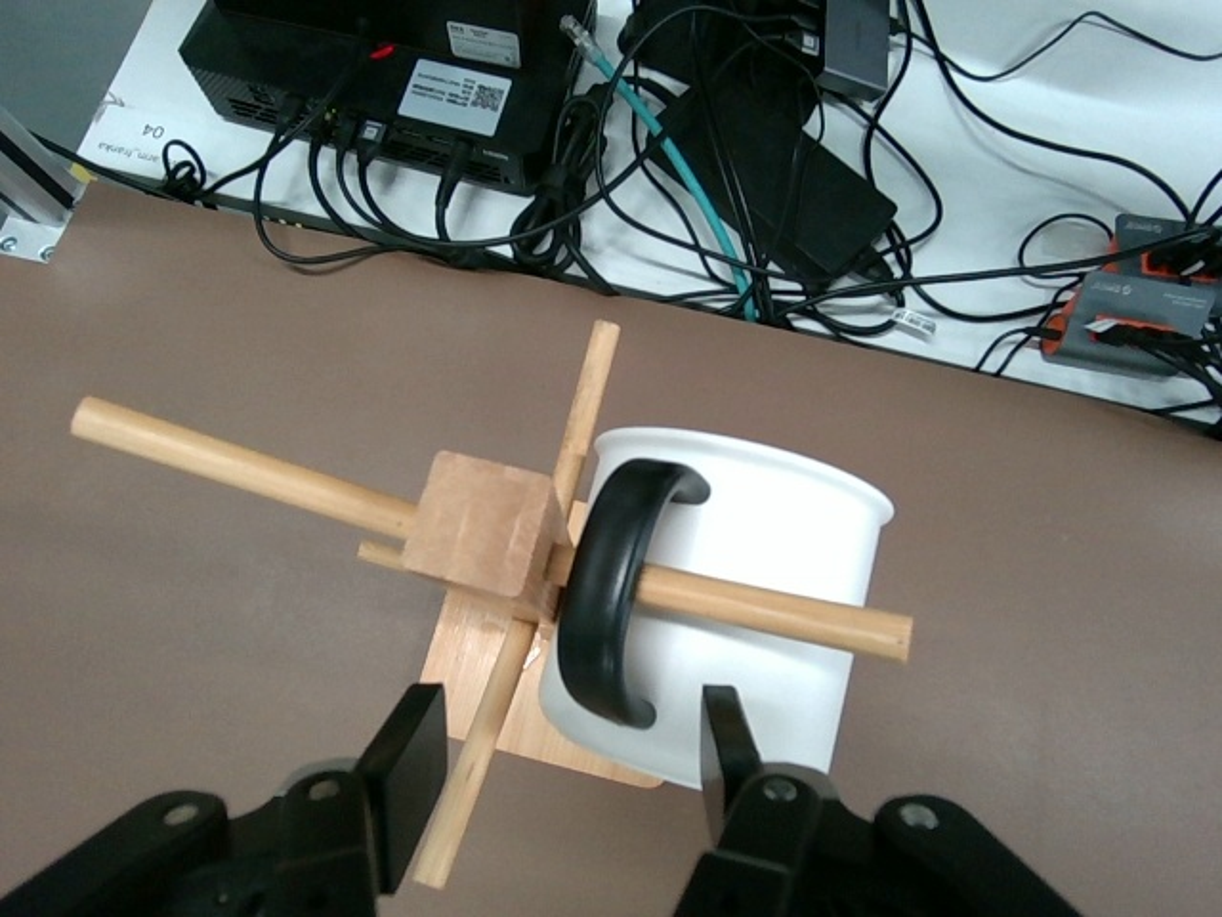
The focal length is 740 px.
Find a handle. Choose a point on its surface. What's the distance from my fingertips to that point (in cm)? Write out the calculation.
Where the fingertips would meet: pixel (570, 746), depth ≈ 16.4 cm
Handle: pixel (615, 591), depth ≈ 16.0 cm
Forward = object depth - fingertip depth = 16.0 - 16.4 = -0.4 cm
Right of the fingertips ≈ 1.0 cm
Down from the fingertips ≈ -3.5 cm
Total distance = √(forward² + right² + down²) = √((-0.4)² + 1.0² + (-3.5)²) = 3.7 cm
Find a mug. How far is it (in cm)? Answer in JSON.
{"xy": [760, 520], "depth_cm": 19.0}
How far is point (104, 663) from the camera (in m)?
0.454
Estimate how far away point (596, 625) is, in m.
0.161
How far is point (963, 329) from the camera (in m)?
0.557
